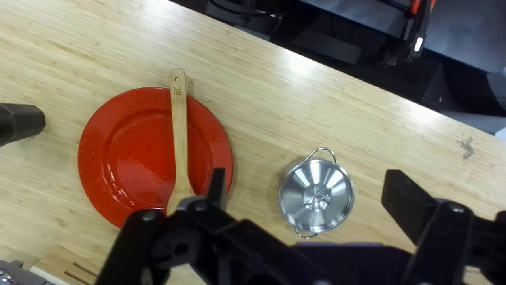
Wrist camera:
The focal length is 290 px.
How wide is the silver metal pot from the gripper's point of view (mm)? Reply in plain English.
The silver metal pot is roughly 121 mm across.
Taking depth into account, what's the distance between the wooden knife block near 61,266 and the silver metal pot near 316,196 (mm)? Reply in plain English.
The wooden knife block near 61,266 and the silver metal pot near 316,196 are 440 mm apart.
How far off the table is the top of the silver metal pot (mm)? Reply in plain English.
Measured up from the table, the highest point of the silver metal pot is at 58 mm.
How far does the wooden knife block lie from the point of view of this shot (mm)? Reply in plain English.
Measured from the camera, the wooden knife block is 487 mm away.
